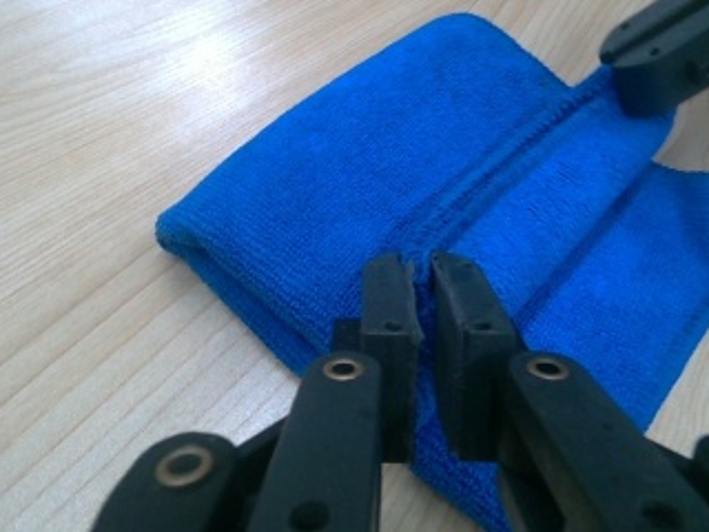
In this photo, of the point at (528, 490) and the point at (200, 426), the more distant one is the point at (200, 426).
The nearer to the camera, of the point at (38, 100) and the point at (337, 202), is the point at (337, 202).
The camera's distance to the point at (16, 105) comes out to 19.3 cm.
